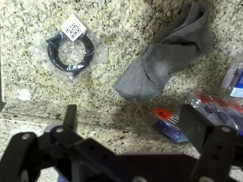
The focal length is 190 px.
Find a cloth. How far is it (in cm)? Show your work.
Pixel: (155, 67)
Edge pixels: (127, 99), (208, 18)
Size in pixels = √((208 − 127)² + (99 − 18)²) = 115 px
Real size ≈ 32.0 cm
Distance from the camera = focal length × real size / size in pixels = 190 × 32.0 / 115 = 52.9 cm
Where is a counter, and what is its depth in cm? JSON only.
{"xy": [119, 15], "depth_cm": 51.7}
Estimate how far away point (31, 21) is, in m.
0.52
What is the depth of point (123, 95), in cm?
63.8
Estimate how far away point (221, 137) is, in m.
0.11
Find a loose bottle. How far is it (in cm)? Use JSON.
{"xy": [242, 75], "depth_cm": 55.4}
